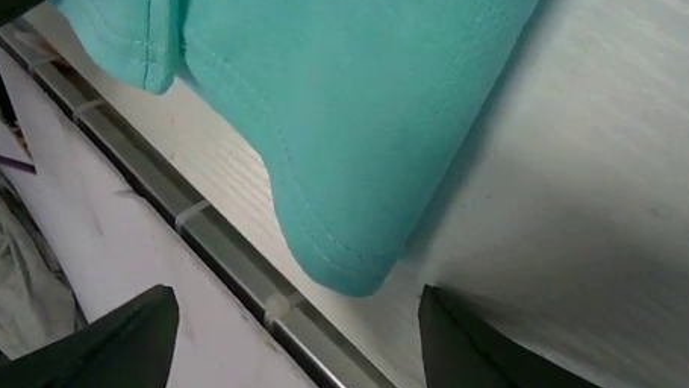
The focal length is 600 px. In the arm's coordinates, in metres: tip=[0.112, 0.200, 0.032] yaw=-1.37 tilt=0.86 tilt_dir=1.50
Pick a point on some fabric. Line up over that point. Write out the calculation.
Fabric: at (346, 2)
Where the gripper would land: (335, 276)
Offset right in the image ~ -0.006 m
Offset up in the image ~ 0.067 m
Image right, in the arm's axes = (cos(yaw), sin(yaw)) = (cos(-1.37), sin(-1.37)) = (0.199, -0.980)
Image up, in the arm's axes = (-sin(yaw), cos(yaw)) = (0.980, 0.199)
Move = offset right * image right + offset up * image up = -0.006 * (0.199, -0.980) + 0.067 * (0.980, 0.199) = (0.064, 0.019) m
New position = tip + move = (0.112, 0.200) + (0.064, 0.019) = (0.176, 0.219) m
Distance to move = sqrt(0.064**2 + 0.019**2) = 0.067 m
Lined up before the move (within 0.02 m)? 0.067 >= 0.02, so no
